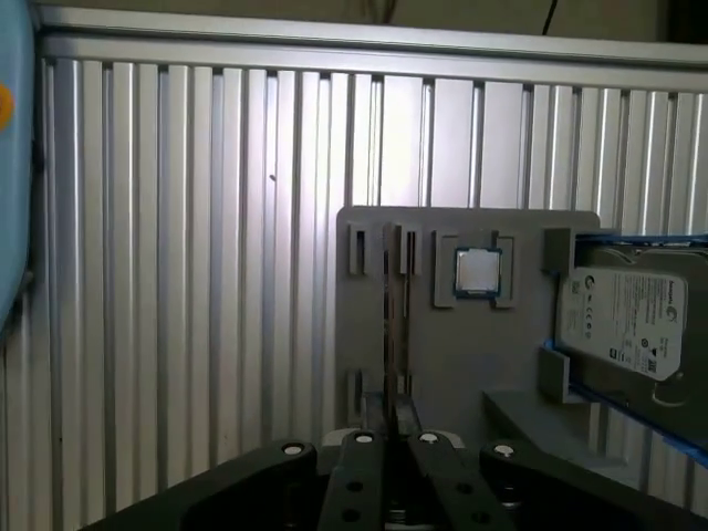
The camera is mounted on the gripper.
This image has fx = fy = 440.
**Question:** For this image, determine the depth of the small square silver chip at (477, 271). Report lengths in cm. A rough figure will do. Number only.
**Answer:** 32

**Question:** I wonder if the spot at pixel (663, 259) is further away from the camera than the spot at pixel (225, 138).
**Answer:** no

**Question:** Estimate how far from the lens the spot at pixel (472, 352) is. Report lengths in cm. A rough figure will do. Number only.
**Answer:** 34

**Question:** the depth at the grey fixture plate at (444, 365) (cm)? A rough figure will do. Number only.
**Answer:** 33

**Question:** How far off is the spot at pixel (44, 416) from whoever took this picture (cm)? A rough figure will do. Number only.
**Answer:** 33

